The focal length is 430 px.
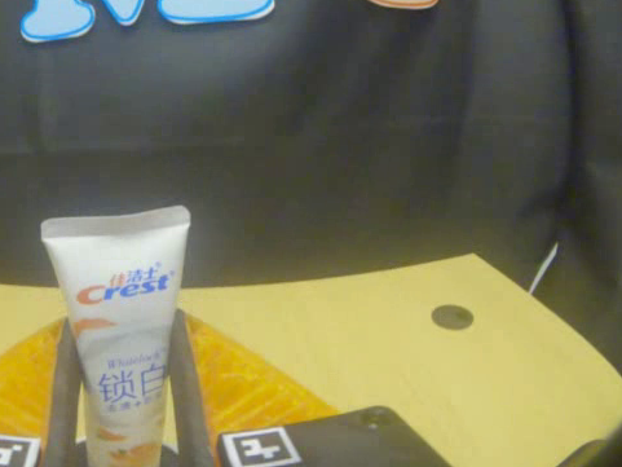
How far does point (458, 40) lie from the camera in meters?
0.606

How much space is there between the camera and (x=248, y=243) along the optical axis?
0.619 metres

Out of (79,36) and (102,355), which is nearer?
(102,355)

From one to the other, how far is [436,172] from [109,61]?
0.550 m

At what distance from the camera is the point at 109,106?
486mm

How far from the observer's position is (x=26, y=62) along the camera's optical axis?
1.398 ft

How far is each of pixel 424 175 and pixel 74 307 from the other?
0.638 meters

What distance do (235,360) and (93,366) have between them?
44 millimetres

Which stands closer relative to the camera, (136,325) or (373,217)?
(136,325)

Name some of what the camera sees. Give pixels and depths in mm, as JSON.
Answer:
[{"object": "toothpaste", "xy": [120, 327], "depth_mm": 111}]

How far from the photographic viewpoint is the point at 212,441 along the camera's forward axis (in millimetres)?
82

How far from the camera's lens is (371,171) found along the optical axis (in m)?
0.638

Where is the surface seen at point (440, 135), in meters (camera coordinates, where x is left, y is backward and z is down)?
(-0.227, -0.657, -0.163)

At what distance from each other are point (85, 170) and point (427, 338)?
515 millimetres

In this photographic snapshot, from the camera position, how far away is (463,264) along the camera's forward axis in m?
0.637

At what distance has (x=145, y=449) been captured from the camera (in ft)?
0.431

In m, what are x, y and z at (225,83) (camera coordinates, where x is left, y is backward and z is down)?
(0.106, -0.518, -0.227)

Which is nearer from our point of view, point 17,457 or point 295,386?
point 17,457
